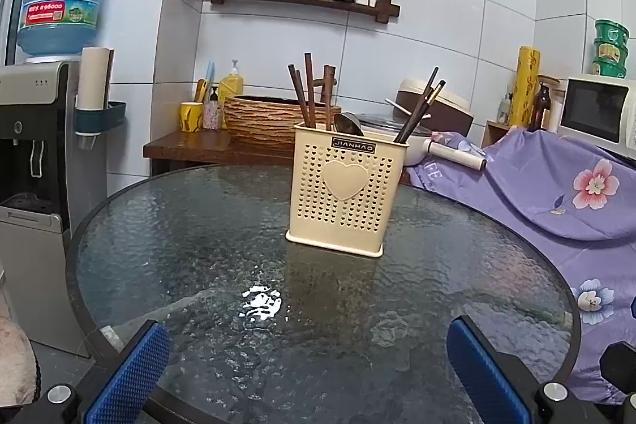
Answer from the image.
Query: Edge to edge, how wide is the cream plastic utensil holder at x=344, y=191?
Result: Roughly 13.1 cm.
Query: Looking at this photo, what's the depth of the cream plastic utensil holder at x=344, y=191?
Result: The depth is 43.5 cm.
